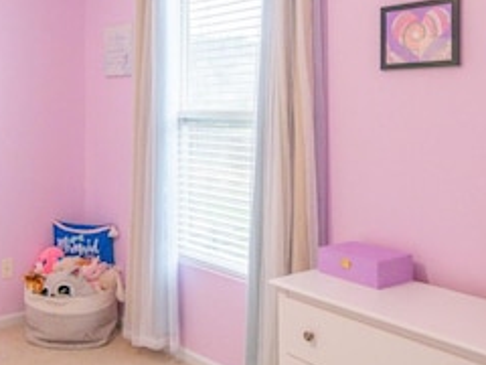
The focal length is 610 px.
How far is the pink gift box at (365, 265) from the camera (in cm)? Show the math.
Edge pixels: (318, 252), (415, 276)
Real size ≈ 35.4 cm
Size in the image = √((415 − 318)² + (276 − 252)²) = 100 px
Depth = focal length × real size / size in the image = 610 × 35.4 / 100 = 215.9 cm
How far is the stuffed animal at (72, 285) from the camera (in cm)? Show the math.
Edge pixels: (44, 284), (92, 285)
Real size ≈ 27.0 cm
Size in the image = √((92 − 44)² + (285 − 284)²) = 48 px
Depth = focal length × real size / size in the image = 610 × 27.0 / 48 = 343.1 cm
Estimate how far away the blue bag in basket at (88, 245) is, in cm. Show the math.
Edge pixels: (52, 239), (115, 245)
Real size ≈ 39.0 cm
Size in the image = √((115 − 52)² + (245 − 239)²) = 63 px
Depth = focal length × real size / size in the image = 610 × 39.0 / 63 = 377.6 cm
